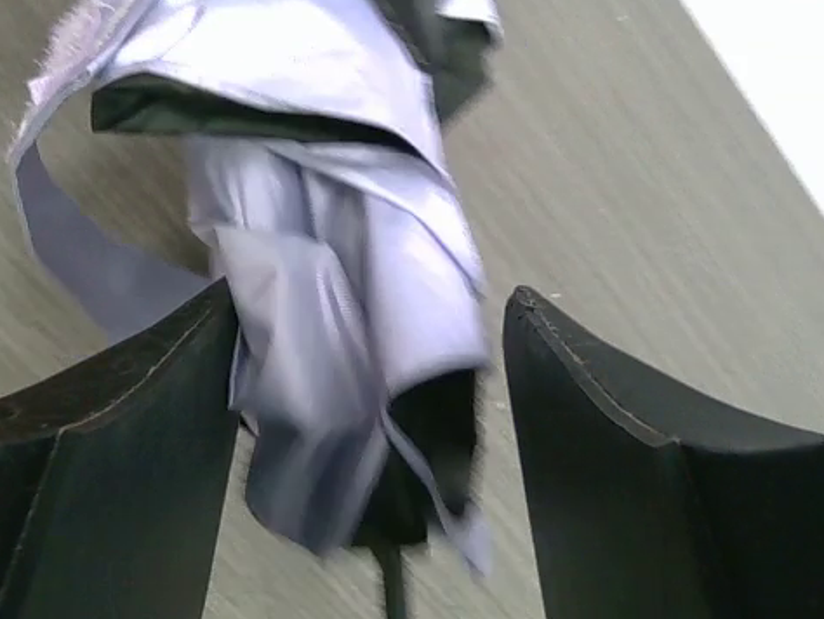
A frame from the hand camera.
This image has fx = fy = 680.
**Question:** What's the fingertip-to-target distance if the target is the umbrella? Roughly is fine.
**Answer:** Around 6 centimetres to the umbrella.

